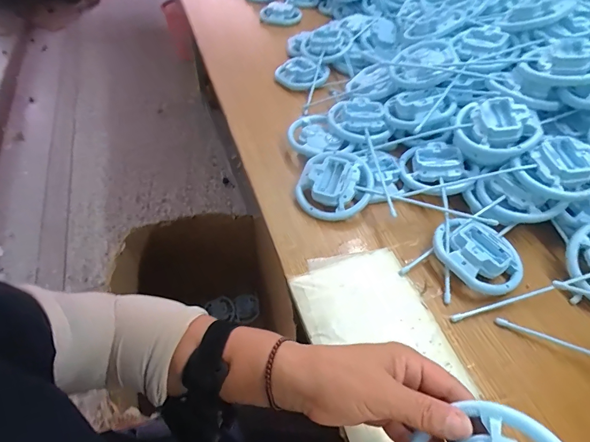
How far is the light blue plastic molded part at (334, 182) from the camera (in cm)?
49.4
